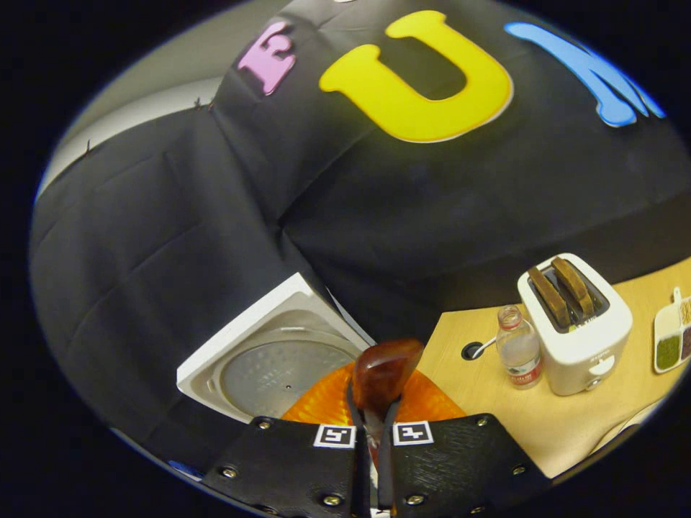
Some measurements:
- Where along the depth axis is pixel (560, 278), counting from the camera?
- Around 20.0 cm.
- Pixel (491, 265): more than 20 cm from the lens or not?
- Yes
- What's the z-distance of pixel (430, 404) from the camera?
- Pixel (430, 404) sits about 8.0 cm away.
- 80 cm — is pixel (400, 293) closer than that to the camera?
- Yes
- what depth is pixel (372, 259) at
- 55.5 cm or so.
